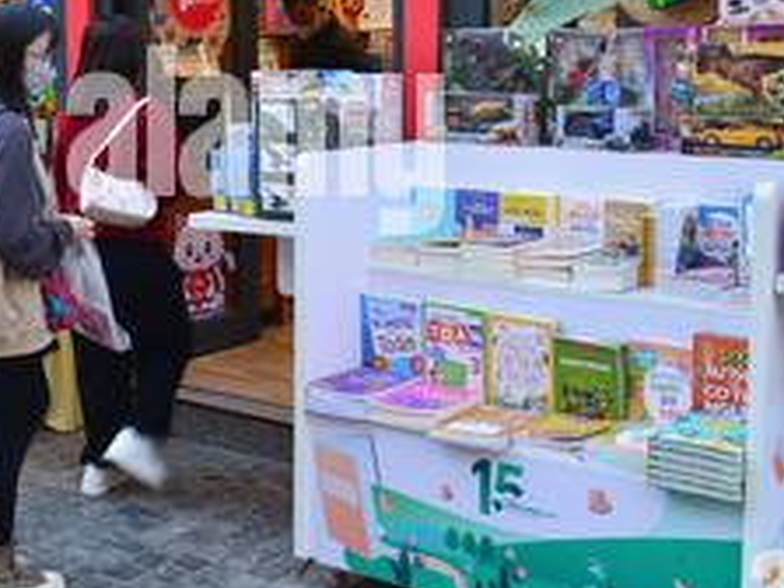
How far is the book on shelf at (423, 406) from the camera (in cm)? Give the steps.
Endpoints: (374, 394), (471, 407)
True size ≈ 28.8 cm
Apparent size = √((471 - 374)² + (407 - 394)²) = 98 px
Focal length ≈ 1330 px
Distance from the camera = focal length × true size / apparent size = 1330 × 28.8 / 98 = 390.9 cm
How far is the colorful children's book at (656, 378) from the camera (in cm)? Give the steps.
Endpoints: (658, 341), (658, 423)
True size ≈ 22.3 cm
Apparent size = 423 - 341 = 82 px
Distance from the camera = focal length × true size / apparent size = 1330 × 22.3 / 82 = 361.7 cm
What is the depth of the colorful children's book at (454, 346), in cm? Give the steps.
Endpoints: (470, 308), (467, 401)
True size ≈ 28.5 cm
Apparent size = √((470 - 467)² + (401 - 308)²) = 93 px
Distance from the camera = focal length × true size / apparent size = 1330 × 28.5 / 93 = 407.6 cm
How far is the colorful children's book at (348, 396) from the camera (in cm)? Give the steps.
Endpoints: (308, 385), (399, 385)
True size ≈ 27.6 cm
Apparent size = 399 - 308 = 91 px
Distance from the camera = focal length × true size / apparent size = 1330 × 27.6 / 91 = 403.4 cm
